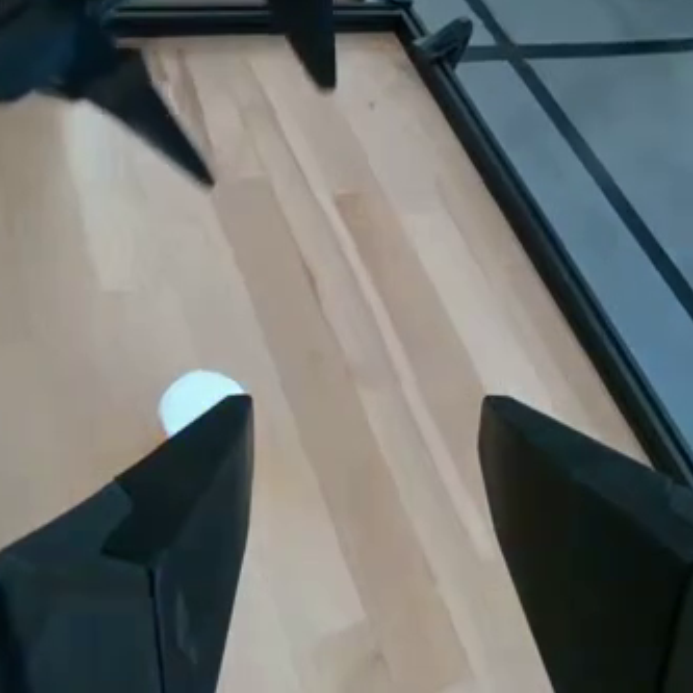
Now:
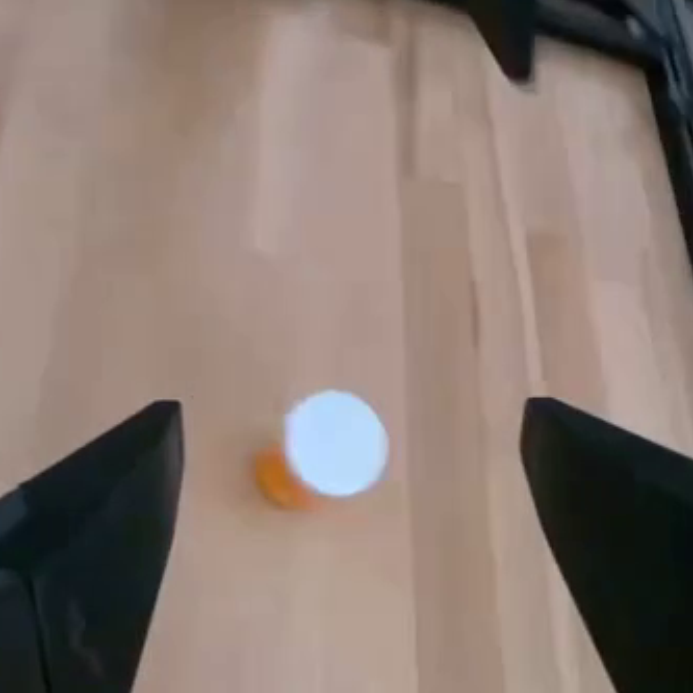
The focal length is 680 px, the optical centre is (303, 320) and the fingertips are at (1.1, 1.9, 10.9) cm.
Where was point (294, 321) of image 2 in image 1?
[152, 330]
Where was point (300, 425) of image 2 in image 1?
[170, 404]
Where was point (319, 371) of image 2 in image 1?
[182, 359]
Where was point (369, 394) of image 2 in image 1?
[223, 365]
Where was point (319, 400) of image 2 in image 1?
[181, 382]
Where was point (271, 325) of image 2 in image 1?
[133, 339]
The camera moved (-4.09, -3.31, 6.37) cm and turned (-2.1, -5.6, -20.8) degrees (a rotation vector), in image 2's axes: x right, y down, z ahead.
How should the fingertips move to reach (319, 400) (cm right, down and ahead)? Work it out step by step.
In image 1: (181, 382)
Lens distortion: small
Corrected for the turn = (181, 382) rotated by (2.1, 5.6, 20.8) degrees = (238, 322)
Shift in x = 238 - 319 = -81 px
Pixels from centre = 238 - 303 = -65 px
Depth = (focal length * move right - pixels from centre * move ahead) / shift = (680 * (-4.09) - (-65) * 6.37) / (-81) = (-2781.2 - (-414.05)) / (-81) = -2367.15 / (-81) = 29.2 cm
Right of the camera = (x - centre x) * depth / focal length = (319 - 303) * 29.2 / 680 = 0.7 cm
Down from the camera = (y - centre y) * depth / focal length = (400 - 320) * 29.2 / 680 = 3.4 cm
Offset = (right, down, depth) - fingertips = (0.7, 3.4, 29.2) - (1.1, 1.9, 10.9) = (-0.4, 1.5, 18.3) cm
Would the fingertips close on that exact spot? no
